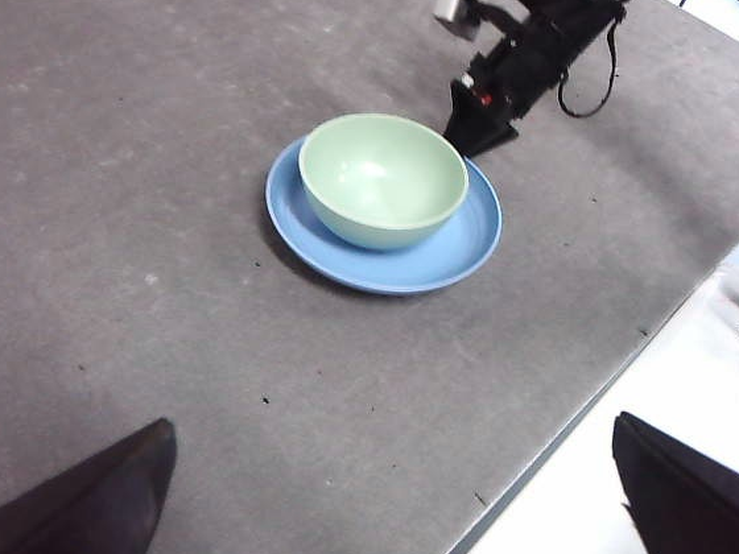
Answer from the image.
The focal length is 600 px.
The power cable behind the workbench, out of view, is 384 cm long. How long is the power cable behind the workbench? 384 cm
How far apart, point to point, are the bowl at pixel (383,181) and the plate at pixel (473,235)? About 9.5 centimeters
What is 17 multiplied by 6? It is 102
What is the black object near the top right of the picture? A robot gripper or arm
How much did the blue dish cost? The photo can't show what it cost, so I can't tell.
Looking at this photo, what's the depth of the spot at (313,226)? About 51.0 centimeters
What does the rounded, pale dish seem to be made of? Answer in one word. Plastic
